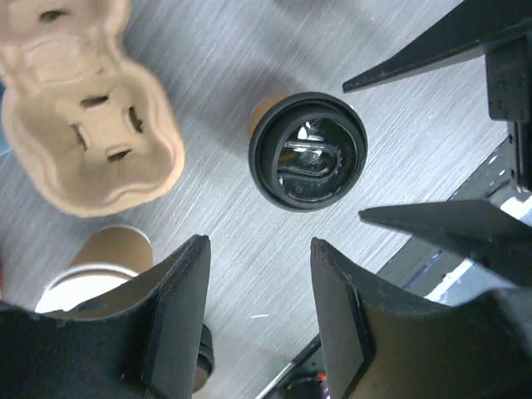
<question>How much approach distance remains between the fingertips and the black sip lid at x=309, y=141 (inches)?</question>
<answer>3.6 in from the fingertips.</answer>
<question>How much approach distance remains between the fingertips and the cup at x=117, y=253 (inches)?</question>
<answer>2.3 in from the fingertips.</answer>
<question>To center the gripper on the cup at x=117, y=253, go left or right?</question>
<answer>Going by the photo, left.</answer>
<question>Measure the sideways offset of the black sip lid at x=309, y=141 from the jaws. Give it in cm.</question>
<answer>Around 3.3 cm right.</answer>
